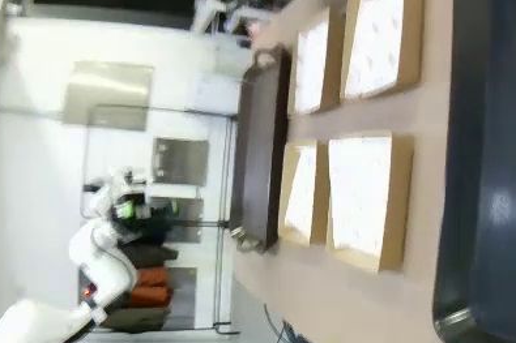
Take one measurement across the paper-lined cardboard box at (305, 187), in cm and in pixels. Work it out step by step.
Physical size ≈ 15.1 cm
Edge pixels: (301, 244), (310, 141)
Size in the image = √((310 − 301)² + (244 − 141)²) = 103 px
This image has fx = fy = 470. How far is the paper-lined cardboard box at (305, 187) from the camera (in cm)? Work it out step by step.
Distance from the camera = focal length × physical size ÷ size in the image = 470 × 15.1 ÷ 103 = 68.9 cm
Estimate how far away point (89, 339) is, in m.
3.86
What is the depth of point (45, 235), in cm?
354.8
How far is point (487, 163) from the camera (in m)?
0.37
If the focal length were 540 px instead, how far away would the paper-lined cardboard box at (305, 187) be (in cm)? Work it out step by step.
Distance from the camera = focal length × physical size ÷ size in the image = 540 × 15.1 ÷ 103 = 79.2 cm
